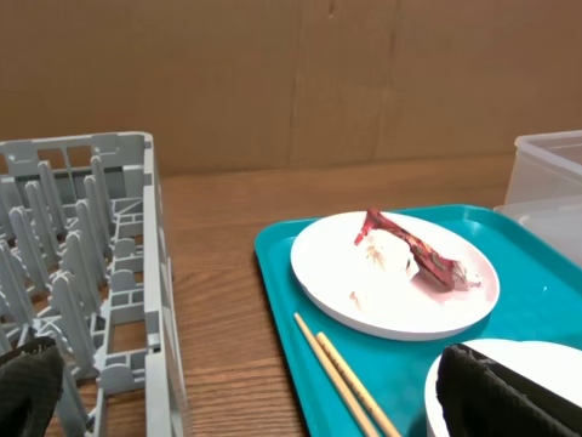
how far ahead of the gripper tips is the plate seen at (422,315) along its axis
7.7 in
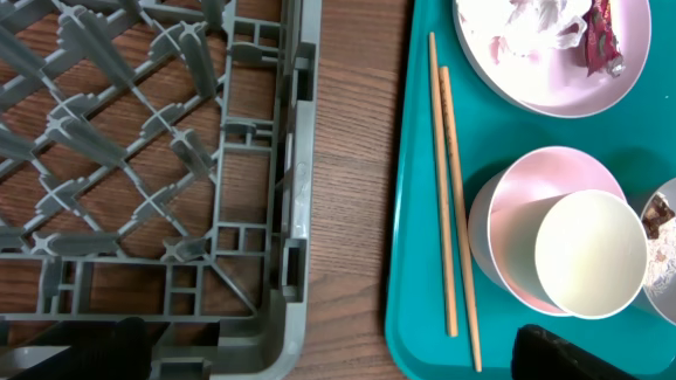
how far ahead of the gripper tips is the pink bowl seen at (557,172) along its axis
7.8 in
